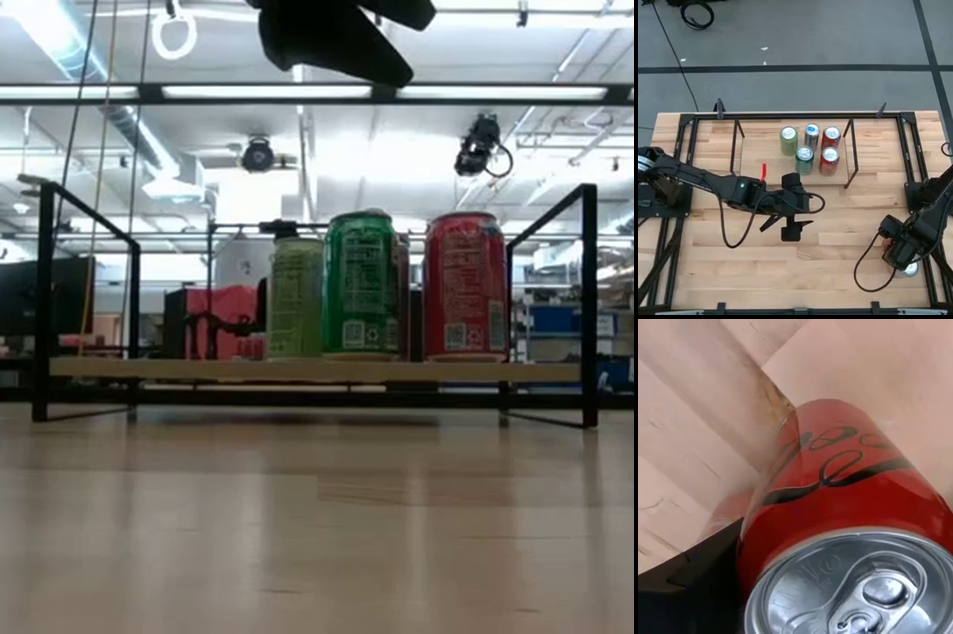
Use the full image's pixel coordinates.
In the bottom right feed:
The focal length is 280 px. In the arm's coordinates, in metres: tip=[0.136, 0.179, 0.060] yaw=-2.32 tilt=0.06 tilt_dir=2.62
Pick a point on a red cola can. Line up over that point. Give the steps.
Red cola can: pixel (855, 537)
Going straight down, the gripper lands at: (845, 526)
Gap right in the image ≈ -0.003 m
Gap up in the image ≈ 0.025 m, ignoring height (the point only appears below the landing spot because of the viewpoint)
Image right, in the arm's axes = (cos(yaw), sin(yaw)) = (cos(-2.32), sin(-2.32)) = (-0.681, -0.732)
Image up, in the arm's axes = (-sin(yaw), cos(yaw)) = (0.732, -0.681)
Move = gap right × image right + gap up × image up = -0.003 × (-0.681, -0.732) + 0.025 × (0.732, -0.681) = (0.020, -0.015) m
Target = tip + move = (0.136, 0.179) + (0.020, -0.015) = (0.156, 0.164) m
Length of the move = √(0.020² + (-0.015)²) = 0.025 m
Lined up before the move (within 0.02 m)? 0.025 ≥ 0.02, so no
